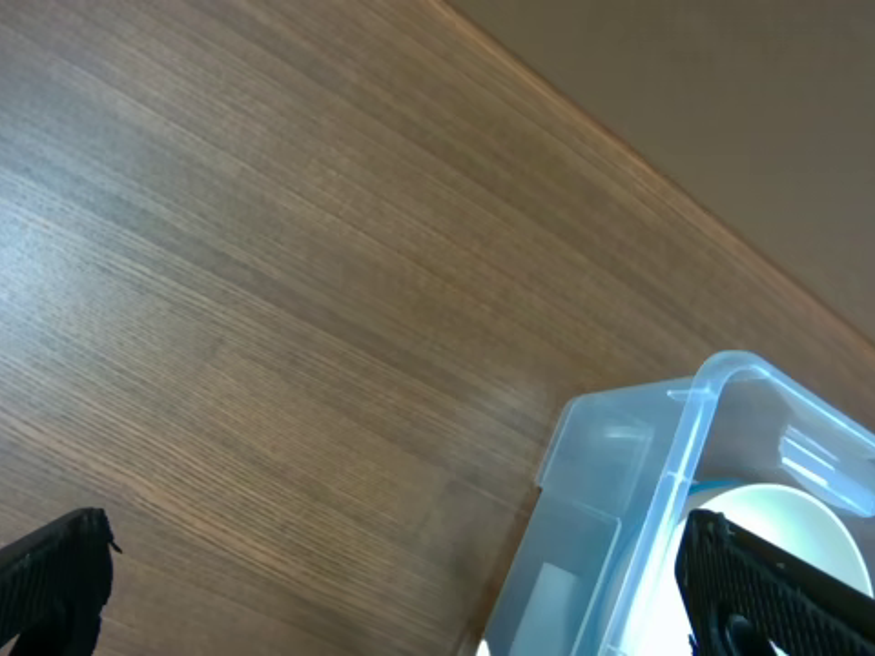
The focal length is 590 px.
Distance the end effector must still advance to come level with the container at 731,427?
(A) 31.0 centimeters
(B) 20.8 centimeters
B

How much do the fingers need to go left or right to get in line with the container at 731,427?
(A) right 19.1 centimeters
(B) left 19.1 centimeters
A

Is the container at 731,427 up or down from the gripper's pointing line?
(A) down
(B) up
A

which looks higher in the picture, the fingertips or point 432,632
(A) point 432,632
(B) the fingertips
B

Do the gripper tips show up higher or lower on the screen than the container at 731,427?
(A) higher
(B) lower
B

